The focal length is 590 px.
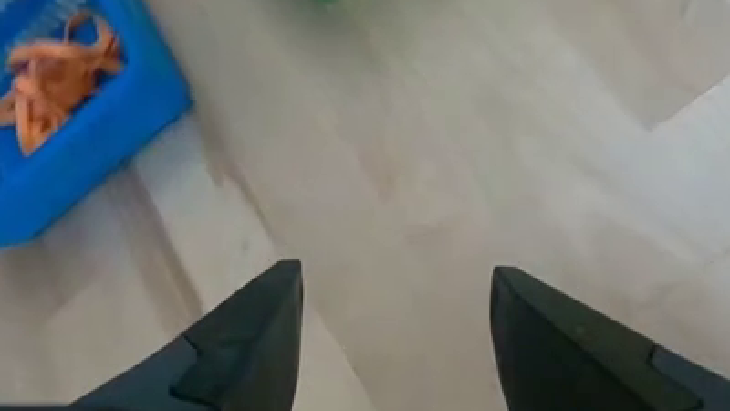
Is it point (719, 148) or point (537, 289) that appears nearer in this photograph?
point (537, 289)

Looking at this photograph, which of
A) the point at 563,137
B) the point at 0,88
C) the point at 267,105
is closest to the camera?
the point at 563,137

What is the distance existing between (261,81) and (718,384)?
23.2 centimetres

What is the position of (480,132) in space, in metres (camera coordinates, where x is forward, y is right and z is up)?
(0.229, 0.044, 0.028)

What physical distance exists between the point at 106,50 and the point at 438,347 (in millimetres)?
212

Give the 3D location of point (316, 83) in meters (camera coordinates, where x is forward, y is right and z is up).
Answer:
(0.257, -0.021, 0.054)

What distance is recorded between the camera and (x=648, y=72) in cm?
21.0

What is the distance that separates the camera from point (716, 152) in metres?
0.199

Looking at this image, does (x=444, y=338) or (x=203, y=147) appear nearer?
(x=444, y=338)

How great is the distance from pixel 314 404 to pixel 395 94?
13.0 centimetres

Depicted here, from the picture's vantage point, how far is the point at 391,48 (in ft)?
0.808

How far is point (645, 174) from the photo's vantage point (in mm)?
207

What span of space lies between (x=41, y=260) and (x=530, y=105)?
25.5 cm

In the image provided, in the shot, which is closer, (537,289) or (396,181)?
(537,289)

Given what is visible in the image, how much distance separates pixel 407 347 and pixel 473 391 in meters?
0.029

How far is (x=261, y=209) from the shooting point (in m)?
0.260

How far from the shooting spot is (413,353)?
0.229 meters

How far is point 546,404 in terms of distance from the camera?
85mm

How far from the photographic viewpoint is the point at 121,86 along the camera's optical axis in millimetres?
225

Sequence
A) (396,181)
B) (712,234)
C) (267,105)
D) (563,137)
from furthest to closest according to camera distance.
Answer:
(267,105) → (396,181) → (563,137) → (712,234)

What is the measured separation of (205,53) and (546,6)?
6.19 inches

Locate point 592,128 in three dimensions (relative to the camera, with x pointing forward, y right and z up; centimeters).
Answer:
(21.4, 8.2, 2.8)

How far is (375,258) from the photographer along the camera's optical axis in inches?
9.39
